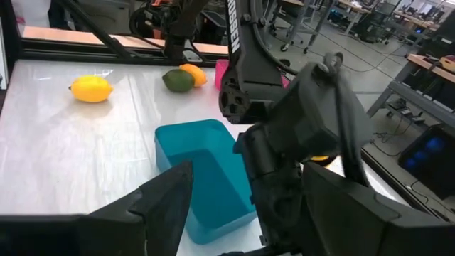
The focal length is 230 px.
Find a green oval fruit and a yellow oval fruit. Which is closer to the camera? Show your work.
Green oval fruit: at (178, 78), depth ≈ 55.3 cm
Yellow oval fruit: at (90, 88), depth ≈ 43.8 cm
Depths: 43.8 < 55.3
Closer to the camera: yellow oval fruit
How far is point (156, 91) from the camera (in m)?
0.564
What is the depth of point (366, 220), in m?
0.066
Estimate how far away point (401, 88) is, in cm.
238.7
